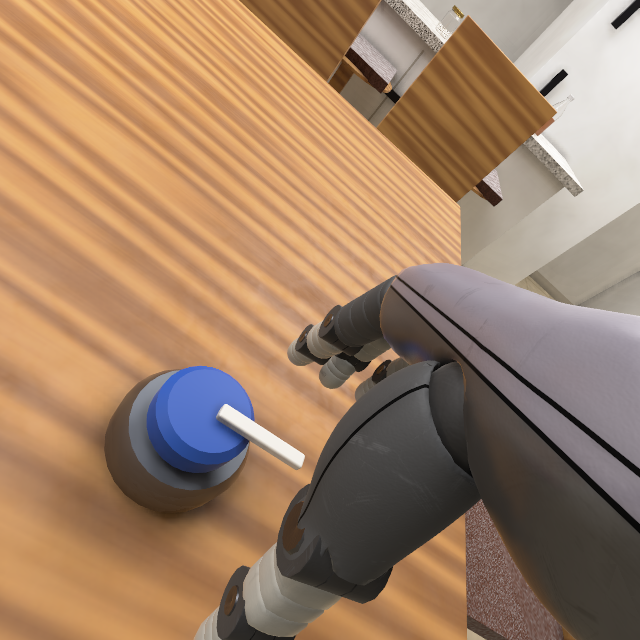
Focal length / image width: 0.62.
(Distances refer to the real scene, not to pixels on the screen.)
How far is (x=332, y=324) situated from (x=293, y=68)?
3.347ft

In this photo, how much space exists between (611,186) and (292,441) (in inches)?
116.24

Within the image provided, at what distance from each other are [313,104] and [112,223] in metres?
0.673

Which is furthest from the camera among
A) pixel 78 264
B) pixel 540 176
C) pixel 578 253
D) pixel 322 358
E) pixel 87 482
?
pixel 578 253

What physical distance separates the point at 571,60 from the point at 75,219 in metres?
2.733

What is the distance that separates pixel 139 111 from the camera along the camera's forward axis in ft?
1.794

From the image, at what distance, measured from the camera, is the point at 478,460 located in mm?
64

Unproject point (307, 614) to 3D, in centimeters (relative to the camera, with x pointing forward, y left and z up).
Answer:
(9.7, 0.3, -7.0)

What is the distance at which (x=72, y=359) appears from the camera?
328 millimetres

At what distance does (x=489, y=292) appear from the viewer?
0.086 metres

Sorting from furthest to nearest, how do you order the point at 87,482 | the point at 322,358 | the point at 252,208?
the point at 252,208 → the point at 87,482 → the point at 322,358

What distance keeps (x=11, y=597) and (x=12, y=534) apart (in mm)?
34

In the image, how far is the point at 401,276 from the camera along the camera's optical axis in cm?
12.2

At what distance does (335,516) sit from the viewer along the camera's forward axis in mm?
83

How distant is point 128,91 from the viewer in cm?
55.6

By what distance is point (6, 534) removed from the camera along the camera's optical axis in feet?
0.823

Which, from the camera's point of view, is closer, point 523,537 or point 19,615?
point 523,537

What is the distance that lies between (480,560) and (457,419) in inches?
40.53

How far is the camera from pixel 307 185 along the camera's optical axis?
71.3cm

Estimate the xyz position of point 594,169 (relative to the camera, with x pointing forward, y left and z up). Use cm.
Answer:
(249.5, -167.1, 91.6)

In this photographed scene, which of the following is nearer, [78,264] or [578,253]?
[78,264]

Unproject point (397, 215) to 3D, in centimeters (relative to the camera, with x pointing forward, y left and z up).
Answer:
(87.8, -16.6, 22.4)

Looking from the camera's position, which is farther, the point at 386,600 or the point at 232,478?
the point at 386,600
